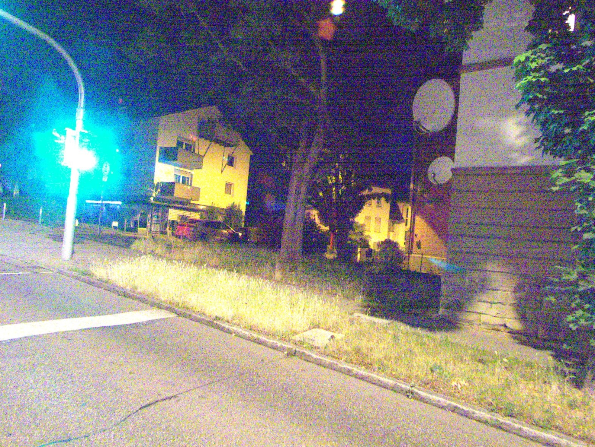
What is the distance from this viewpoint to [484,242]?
679cm

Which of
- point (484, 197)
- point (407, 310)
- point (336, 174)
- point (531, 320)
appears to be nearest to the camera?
point (531, 320)

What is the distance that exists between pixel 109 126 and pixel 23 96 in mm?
10327

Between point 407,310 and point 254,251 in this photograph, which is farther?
point 254,251

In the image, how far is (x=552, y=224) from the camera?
6200 mm

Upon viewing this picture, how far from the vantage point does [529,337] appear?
20.6 ft

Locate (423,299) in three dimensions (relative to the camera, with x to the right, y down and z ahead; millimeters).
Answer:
(3243, 1872, 9210)

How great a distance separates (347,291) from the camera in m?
9.14

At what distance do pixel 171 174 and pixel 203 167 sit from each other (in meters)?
3.46

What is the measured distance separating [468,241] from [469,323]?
151 cm

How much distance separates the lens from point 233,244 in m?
17.1

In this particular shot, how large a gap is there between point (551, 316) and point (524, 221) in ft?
5.39

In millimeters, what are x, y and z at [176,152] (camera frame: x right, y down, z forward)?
(-9612, -5420, 30020)

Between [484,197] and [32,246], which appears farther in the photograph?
[32,246]

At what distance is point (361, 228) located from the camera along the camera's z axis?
3848cm

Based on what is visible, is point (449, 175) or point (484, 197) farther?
point (449, 175)

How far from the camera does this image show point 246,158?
3853 cm

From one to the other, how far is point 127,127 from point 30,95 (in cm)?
912

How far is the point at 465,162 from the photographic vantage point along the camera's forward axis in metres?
7.14

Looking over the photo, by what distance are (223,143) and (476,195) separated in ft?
98.0

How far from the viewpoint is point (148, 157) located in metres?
30.6

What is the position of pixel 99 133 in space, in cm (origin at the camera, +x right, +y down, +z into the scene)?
(-1812, -794, 3504)

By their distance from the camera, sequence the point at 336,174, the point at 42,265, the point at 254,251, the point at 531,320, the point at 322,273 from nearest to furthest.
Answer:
the point at 531,320, the point at 42,265, the point at 322,273, the point at 254,251, the point at 336,174
